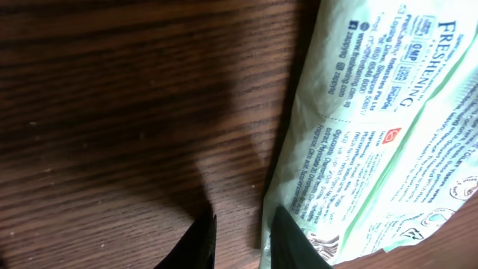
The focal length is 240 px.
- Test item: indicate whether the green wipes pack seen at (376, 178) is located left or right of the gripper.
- Right, judging by the image.
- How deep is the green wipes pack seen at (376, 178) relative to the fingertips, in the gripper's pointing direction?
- 0.2 inches more.
